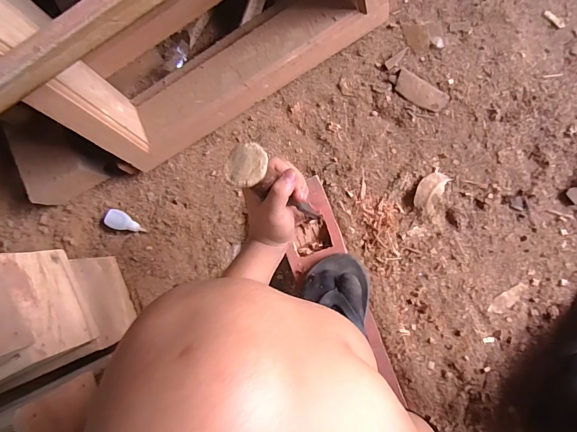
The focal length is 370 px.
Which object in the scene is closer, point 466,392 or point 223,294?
point 223,294

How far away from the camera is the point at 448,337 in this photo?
606mm

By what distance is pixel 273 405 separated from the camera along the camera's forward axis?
0.148 meters

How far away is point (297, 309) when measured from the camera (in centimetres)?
22.3

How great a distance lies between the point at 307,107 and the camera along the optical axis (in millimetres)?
653

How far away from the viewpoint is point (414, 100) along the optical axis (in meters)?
0.616

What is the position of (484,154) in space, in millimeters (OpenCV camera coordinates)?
(323, -101, 608)

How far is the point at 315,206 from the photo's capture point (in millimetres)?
605

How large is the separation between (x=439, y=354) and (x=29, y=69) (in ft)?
2.220

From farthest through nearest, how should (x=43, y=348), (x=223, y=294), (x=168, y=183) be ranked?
1. (x=168, y=183)
2. (x=43, y=348)
3. (x=223, y=294)

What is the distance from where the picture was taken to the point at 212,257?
0.674m

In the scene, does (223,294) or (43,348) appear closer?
(223,294)

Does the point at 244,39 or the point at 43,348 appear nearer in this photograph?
the point at 43,348

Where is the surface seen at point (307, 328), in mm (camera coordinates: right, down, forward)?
(11, 64, 209)

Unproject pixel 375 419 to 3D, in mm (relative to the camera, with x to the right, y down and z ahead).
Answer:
(44, 103, 187)

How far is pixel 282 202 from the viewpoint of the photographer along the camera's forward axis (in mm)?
395

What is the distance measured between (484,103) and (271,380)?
607mm

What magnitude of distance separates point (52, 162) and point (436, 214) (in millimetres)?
651

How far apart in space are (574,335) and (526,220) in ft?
0.594

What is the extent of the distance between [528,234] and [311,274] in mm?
355

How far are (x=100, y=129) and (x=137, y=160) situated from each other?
99 millimetres

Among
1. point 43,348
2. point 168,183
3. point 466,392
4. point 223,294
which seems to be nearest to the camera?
point 223,294

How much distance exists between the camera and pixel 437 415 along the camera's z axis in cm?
59.2
